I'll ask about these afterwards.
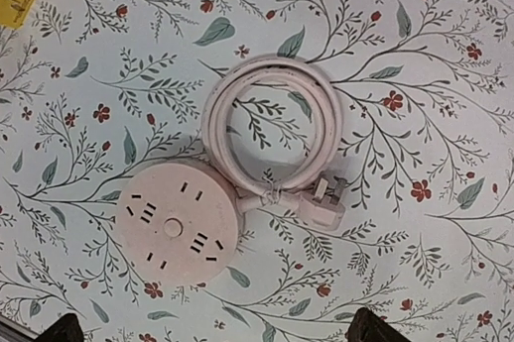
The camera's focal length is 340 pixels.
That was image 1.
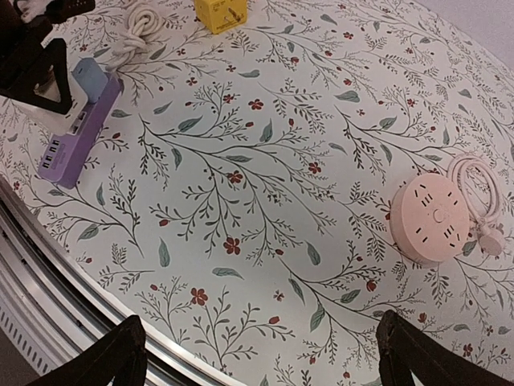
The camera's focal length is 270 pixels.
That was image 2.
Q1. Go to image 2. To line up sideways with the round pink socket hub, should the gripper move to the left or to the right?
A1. right

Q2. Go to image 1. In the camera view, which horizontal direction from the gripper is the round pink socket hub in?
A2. left

